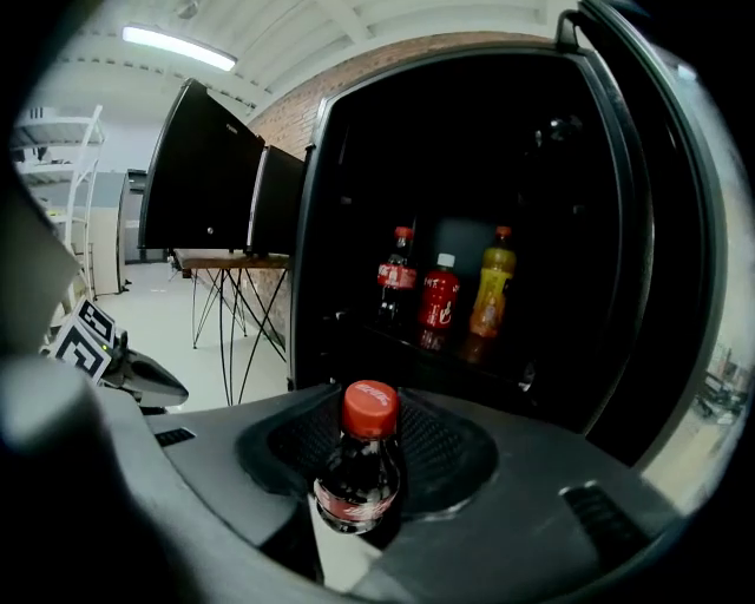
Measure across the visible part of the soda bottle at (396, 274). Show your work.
True size ≈ 15.7 cm
Edges: (396, 228), (396, 326)
Size in pixels = 326 - 228 = 98 px
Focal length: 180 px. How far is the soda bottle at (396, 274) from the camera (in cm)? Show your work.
Distance = focal length * true size / size in pixels = 180 * 15.7 / 98 = 28.8 cm
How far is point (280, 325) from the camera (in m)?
1.351
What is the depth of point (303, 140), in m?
0.985
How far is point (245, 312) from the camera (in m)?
1.598
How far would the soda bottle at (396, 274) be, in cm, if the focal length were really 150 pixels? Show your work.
Distance = focal length * true size / size in pixels = 150 * 15.7 / 98 = 24.0 cm
